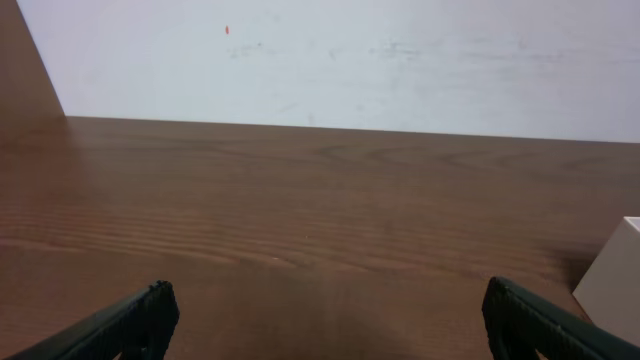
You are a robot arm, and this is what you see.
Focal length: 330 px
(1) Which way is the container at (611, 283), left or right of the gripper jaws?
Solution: Right
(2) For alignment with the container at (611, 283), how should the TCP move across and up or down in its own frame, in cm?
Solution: 23.0 centimeters right, then 11.3 centimeters down
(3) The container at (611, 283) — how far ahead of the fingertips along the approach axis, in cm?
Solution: 12.3 centimeters
